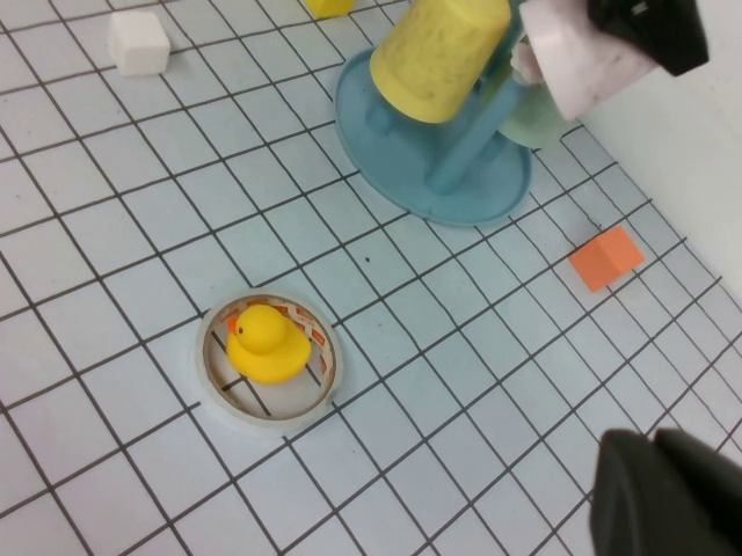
Input: Using screen coordinates where y increases downward, is the dy needed to move a cursor from the orange cube at pixel 611,254 to the yellow duck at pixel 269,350 negative or positive? Format: JSON
Output: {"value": "positive"}
Input: If the image is cropped to the columns between its left edge and the orange cube at pixel 611,254's center, is the yellow duck's center inside the crop? Format: JSON
Output: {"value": "yes"}
Input: If the yellow duck were turned to face toward the orange cube at pixel 611,254, which way would it face in the image, right or left? Format: JSON
Output: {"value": "right"}
